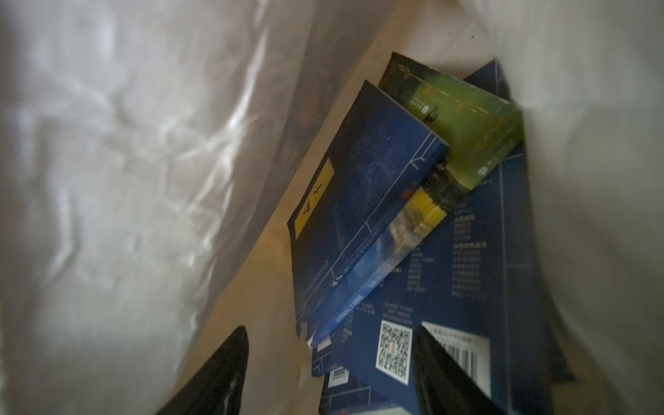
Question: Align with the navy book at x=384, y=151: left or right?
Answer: Easy: right.

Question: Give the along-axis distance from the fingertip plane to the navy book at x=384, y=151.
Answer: 104 mm or so.

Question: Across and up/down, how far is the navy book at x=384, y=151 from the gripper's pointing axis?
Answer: It's 37 mm to the right and 44 mm up.

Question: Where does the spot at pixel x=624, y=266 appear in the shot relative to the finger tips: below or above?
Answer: In the shot, the spot at pixel x=624, y=266 is above the finger tips.

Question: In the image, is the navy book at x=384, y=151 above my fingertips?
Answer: Yes.

